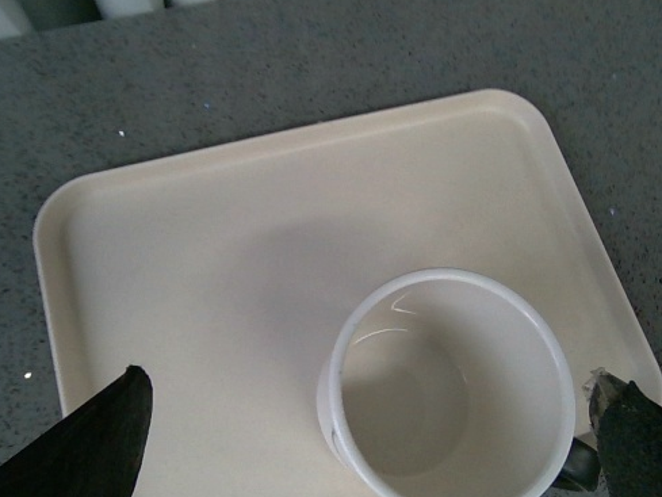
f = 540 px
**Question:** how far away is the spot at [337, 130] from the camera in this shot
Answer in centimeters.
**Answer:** Roughly 32.6 cm.

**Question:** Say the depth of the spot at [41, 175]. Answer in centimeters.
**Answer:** That's 29.9 cm.

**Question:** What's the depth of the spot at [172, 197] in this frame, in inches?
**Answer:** Its depth is about 12.0 in.

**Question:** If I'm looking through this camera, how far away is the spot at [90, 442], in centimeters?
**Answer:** It's roughly 7.6 cm from the lens.

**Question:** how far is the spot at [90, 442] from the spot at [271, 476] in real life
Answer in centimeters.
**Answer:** Roughly 19.9 cm.

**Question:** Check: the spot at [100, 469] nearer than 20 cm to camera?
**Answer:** yes

